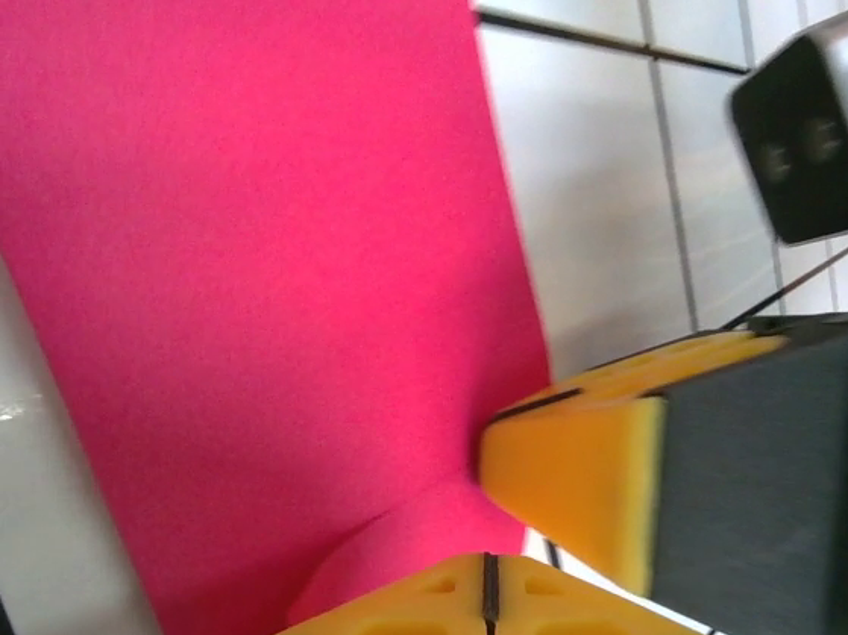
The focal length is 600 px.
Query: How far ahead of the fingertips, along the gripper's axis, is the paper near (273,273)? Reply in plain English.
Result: The fingertips would come level with the paper near (273,273) after a forward move of 0.024 m.
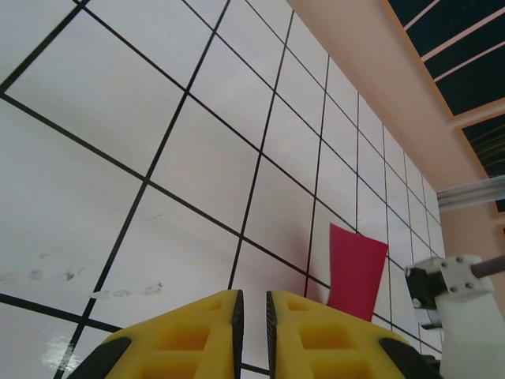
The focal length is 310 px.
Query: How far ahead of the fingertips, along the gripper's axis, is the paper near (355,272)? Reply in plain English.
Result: The fingertips would come level with the paper near (355,272) after a forward move of 0.145 m.
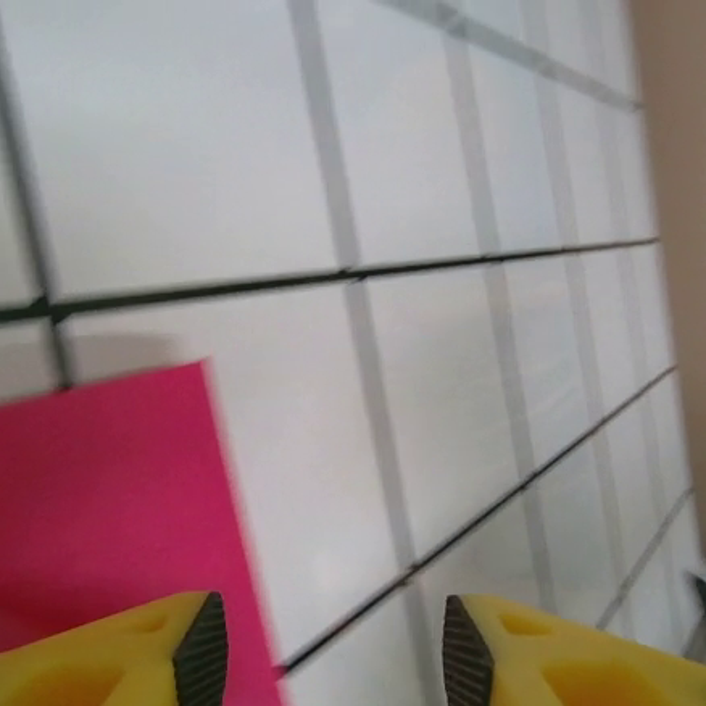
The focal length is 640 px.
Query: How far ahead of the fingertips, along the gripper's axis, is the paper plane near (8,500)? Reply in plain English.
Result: The fingertips would come level with the paper plane near (8,500) after a forward move of 0.027 m.
